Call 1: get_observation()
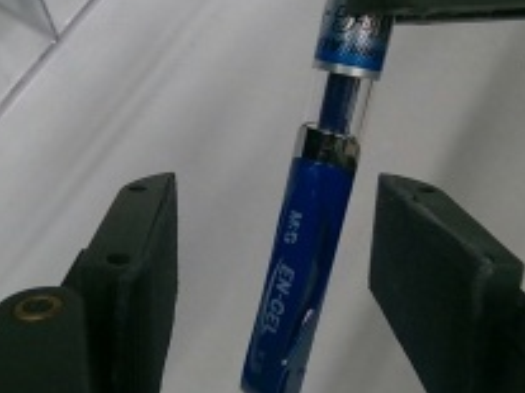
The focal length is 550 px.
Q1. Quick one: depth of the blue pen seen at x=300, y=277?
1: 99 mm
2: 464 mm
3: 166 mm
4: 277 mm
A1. 1

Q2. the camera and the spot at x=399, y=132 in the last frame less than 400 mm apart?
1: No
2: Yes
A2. 2

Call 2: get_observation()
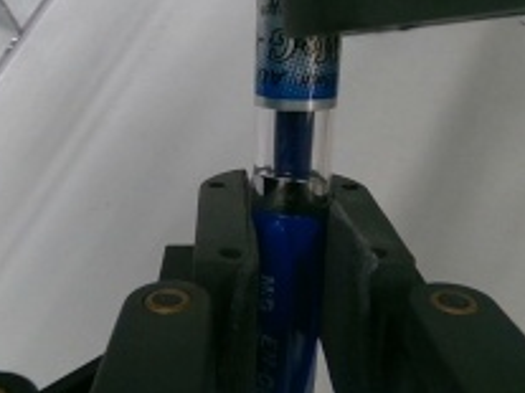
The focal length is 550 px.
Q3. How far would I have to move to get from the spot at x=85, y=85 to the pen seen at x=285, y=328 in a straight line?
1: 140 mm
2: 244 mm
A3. 1

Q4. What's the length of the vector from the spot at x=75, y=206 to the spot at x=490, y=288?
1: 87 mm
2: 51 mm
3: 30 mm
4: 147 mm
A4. 4

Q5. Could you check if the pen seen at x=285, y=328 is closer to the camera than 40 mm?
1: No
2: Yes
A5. 1

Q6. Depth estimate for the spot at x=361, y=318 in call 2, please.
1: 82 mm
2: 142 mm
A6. 1

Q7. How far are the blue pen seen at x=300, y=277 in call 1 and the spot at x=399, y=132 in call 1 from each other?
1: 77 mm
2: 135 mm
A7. 2

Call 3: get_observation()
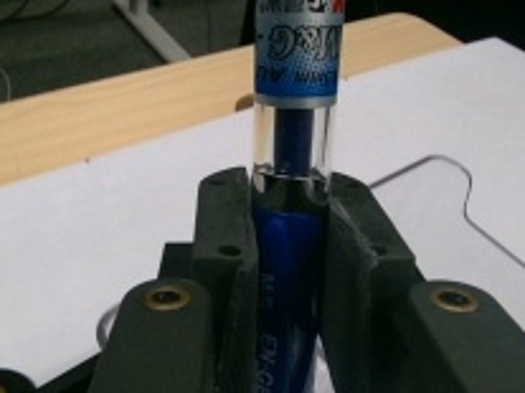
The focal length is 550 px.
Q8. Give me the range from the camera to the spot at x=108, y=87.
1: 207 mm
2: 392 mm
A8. 2

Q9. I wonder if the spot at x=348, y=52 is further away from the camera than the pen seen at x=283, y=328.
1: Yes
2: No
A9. 1

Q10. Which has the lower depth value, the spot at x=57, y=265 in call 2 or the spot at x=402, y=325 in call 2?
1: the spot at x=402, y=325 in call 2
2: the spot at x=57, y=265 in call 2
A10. 1

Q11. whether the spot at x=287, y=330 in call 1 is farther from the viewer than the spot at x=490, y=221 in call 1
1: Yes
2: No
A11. 2

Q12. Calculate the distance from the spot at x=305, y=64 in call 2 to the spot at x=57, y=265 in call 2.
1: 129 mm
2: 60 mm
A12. 1

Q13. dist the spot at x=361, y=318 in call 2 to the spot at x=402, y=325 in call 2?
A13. 7 mm

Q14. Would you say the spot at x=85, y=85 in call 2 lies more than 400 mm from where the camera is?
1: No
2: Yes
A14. 1

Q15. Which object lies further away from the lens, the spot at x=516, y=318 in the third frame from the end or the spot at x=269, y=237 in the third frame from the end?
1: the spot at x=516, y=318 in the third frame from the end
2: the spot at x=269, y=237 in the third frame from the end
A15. 2

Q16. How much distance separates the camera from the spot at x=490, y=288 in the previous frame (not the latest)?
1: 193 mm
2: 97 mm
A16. 1

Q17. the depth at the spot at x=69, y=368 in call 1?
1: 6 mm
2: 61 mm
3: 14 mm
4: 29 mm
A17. 2

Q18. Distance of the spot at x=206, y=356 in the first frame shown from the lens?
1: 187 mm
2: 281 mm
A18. 1

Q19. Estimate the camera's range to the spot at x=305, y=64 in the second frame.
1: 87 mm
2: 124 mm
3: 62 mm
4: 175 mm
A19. 1

